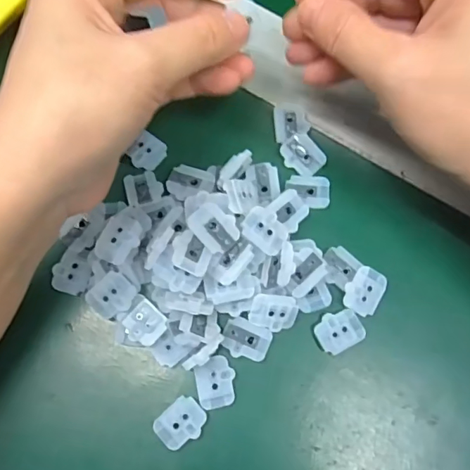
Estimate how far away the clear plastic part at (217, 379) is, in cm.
20.9
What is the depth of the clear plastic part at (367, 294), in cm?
21.9
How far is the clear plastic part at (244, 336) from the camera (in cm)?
21.3
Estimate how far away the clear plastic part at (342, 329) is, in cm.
21.6
